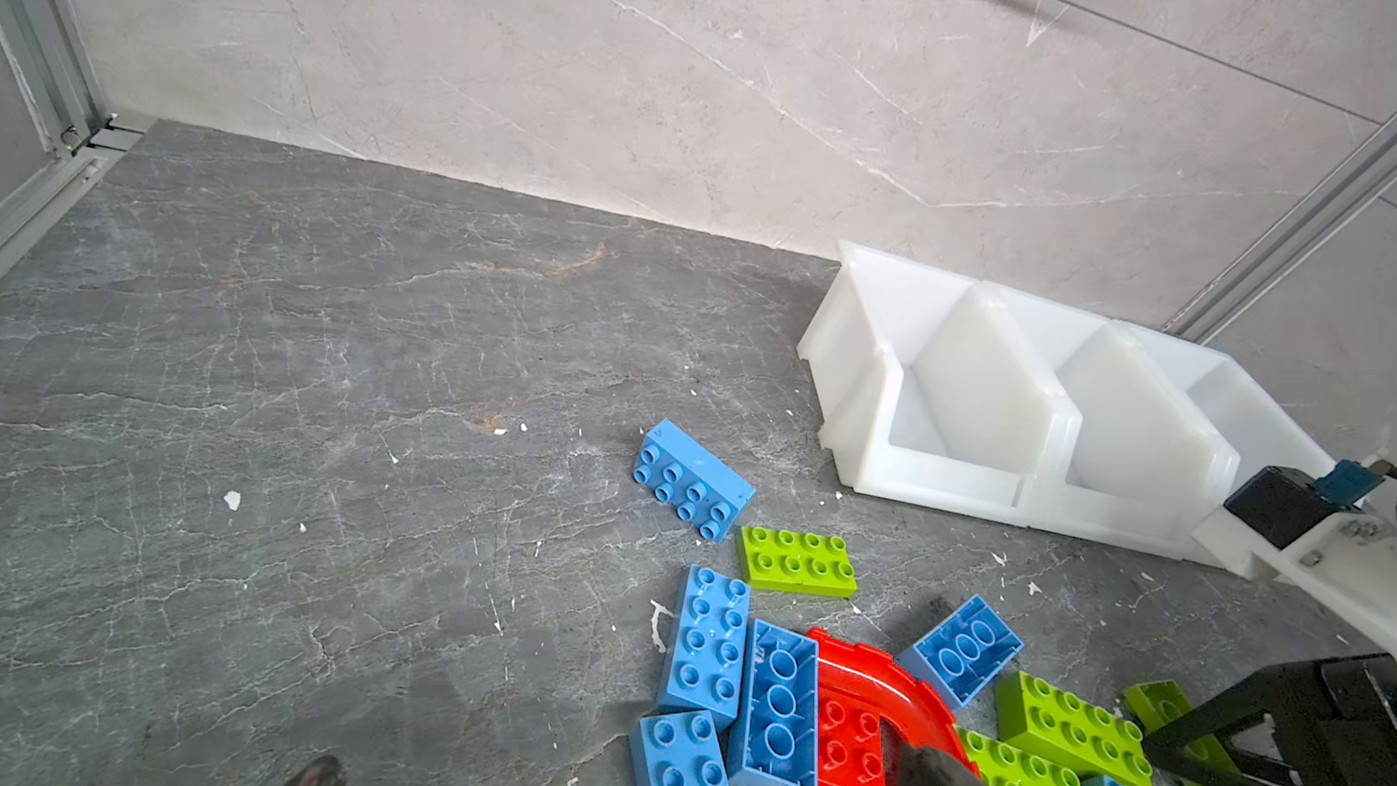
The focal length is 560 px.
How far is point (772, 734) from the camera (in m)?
0.24
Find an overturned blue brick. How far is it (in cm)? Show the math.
Pixel: (783, 719)
Opposite edges: (740, 712), (818, 713)
Size in the image = √((818 - 740)² + (713 - 712)²) = 78 px
Actual size ≈ 3.4 cm
Depth = focal length · actual size / size in the image = 560 · 3.4 / 78 = 24.4 cm
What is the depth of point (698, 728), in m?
0.23
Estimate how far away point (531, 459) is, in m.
0.32
